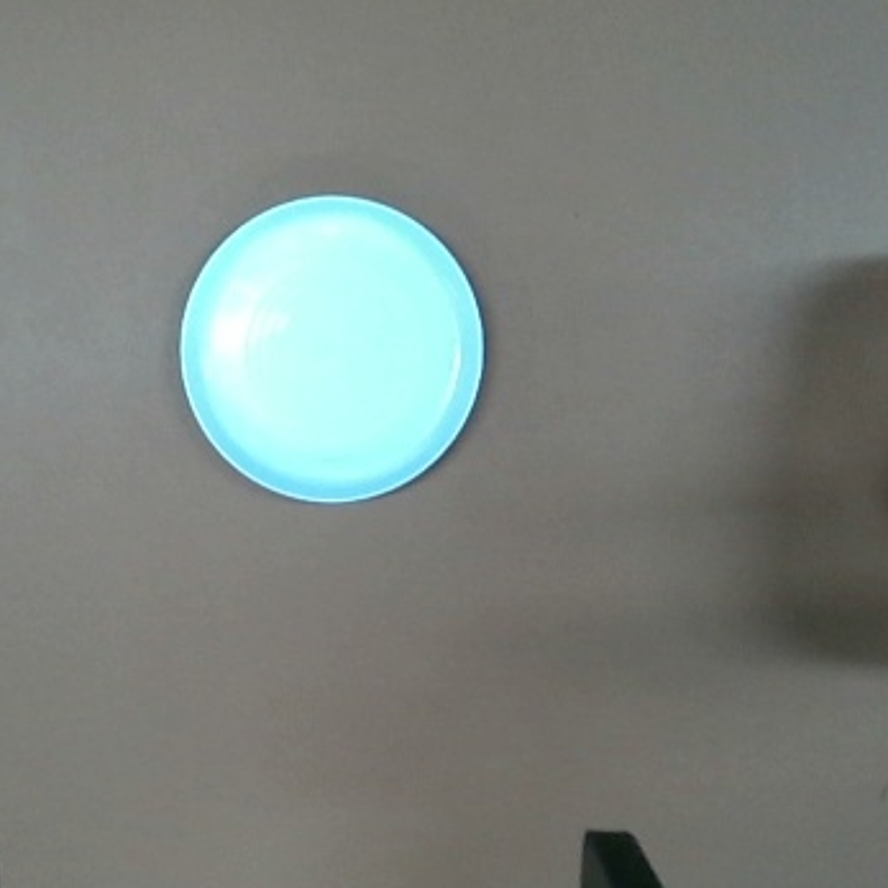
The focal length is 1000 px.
the blue plate width:
185 millimetres
